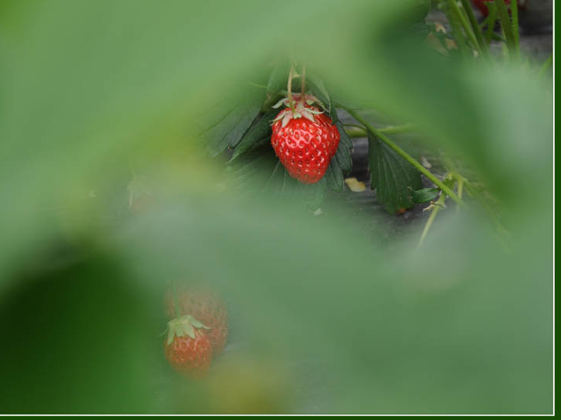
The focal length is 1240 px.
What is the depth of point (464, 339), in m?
0.38
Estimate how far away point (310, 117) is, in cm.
54.1
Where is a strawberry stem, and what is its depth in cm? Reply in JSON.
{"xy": [403, 155], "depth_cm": 55.4}
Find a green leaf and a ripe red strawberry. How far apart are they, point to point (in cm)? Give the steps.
Green leaf: pixel (391, 176), depth ≈ 58.3 cm
Ripe red strawberry: pixel (303, 138), depth ≈ 54.2 cm
Difference in the image plane ≈ 4.5 cm
Depth difference = 58.3 − 54.2 = 4.1 cm
Total distance = √(difference in the image plane² + depth difference²) = √(4.5² + 4.1²) = 6.1 cm
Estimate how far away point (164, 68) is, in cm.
33.4
